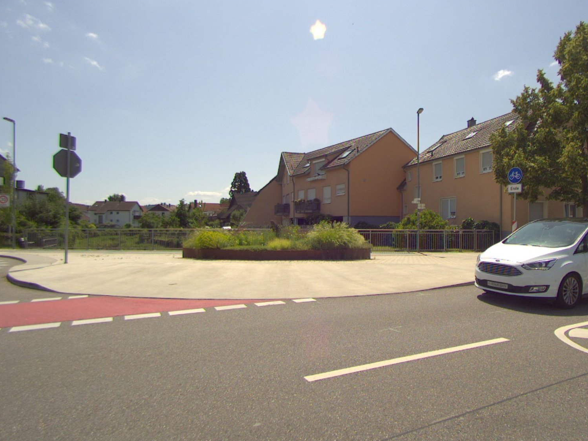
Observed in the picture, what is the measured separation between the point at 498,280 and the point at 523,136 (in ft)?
45.8

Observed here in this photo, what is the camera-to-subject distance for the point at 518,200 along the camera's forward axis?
23217 mm

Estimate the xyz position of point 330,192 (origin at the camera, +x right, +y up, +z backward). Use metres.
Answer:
(3.52, 2.54, -36.70)

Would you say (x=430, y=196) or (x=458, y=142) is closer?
(x=458, y=142)

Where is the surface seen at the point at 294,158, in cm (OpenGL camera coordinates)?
(18, 700, -4567)

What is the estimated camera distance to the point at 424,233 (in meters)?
23.9

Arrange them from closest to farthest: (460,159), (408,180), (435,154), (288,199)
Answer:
(460,159) < (435,154) < (408,180) < (288,199)

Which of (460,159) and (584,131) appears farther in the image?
(460,159)

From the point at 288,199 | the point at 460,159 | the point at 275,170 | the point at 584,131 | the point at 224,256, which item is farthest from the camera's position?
the point at 275,170

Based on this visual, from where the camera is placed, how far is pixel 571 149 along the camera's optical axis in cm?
1478

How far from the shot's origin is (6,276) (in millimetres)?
10503

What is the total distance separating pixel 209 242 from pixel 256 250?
183 cm

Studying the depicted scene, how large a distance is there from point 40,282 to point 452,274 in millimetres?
9552

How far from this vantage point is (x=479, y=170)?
83.4 feet

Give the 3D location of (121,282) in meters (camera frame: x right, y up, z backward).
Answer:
(-3.78, -1.31, -8.99)

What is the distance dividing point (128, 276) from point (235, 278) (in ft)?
8.31

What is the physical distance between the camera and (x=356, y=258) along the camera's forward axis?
12575 mm

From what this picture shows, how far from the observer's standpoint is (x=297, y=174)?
139 feet

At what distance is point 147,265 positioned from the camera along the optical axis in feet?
37.6

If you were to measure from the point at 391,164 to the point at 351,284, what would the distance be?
28.4 meters

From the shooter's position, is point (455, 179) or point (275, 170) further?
point (275, 170)

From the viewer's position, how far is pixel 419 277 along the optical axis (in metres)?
9.35

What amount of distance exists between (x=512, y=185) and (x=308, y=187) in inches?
1074
